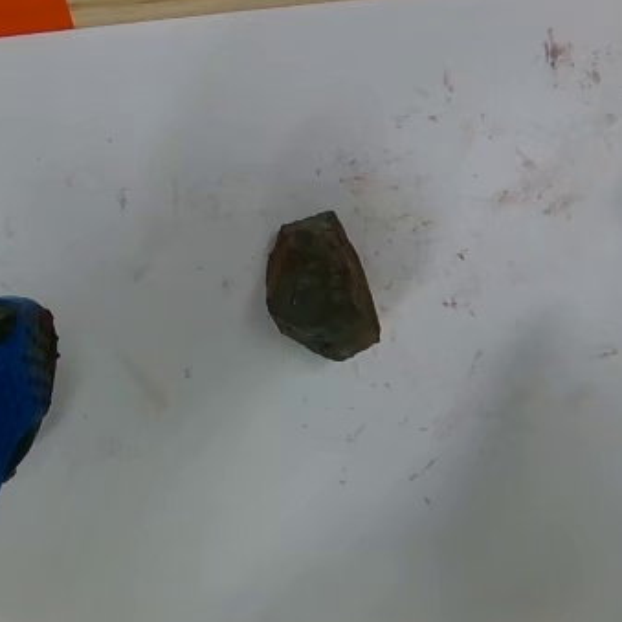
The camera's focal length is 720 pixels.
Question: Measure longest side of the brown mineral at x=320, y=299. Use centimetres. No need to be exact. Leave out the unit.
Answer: 3

